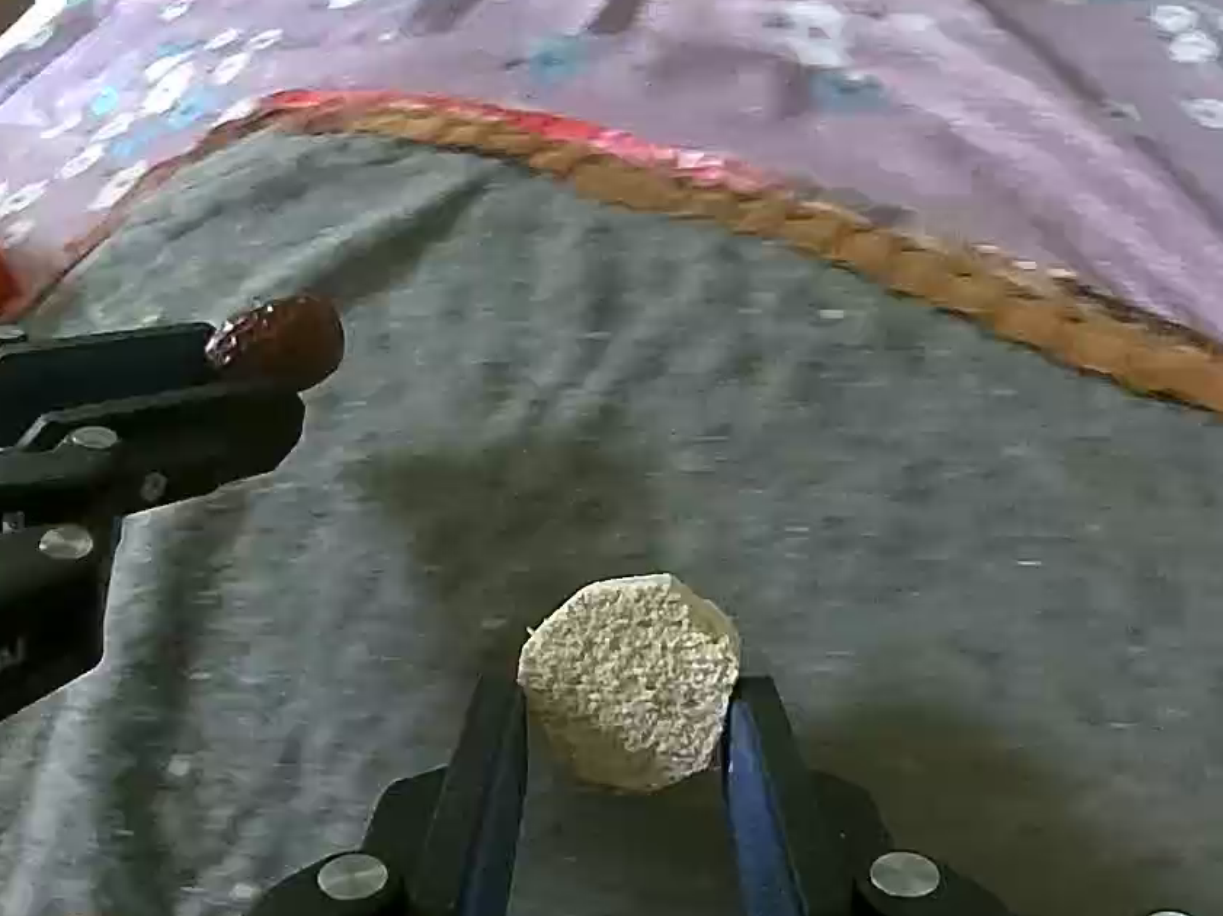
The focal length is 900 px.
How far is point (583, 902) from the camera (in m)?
0.127
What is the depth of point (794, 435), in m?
0.168
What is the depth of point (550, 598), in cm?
15.7
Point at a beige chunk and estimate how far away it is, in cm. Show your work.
Location: (627, 676)
Endpoints: (577, 593), (704, 767)
Size in pixels = √((704 − 577)² + (767 − 593)²) = 215 px
Real size ≈ 3.0 cm
Depth = focal length × real size ÷ size in pixels = 900 × 3.0 ÷ 215 = 12.6 cm
